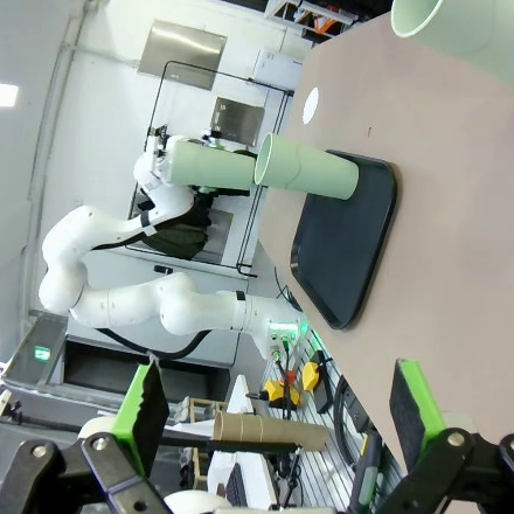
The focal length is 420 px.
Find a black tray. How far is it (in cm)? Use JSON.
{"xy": [341, 234], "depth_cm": 70.3}
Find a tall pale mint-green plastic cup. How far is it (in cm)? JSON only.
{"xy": [450, 7], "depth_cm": 24.1}
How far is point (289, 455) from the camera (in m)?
1.003
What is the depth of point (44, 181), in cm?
412.2
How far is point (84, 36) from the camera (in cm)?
377.8
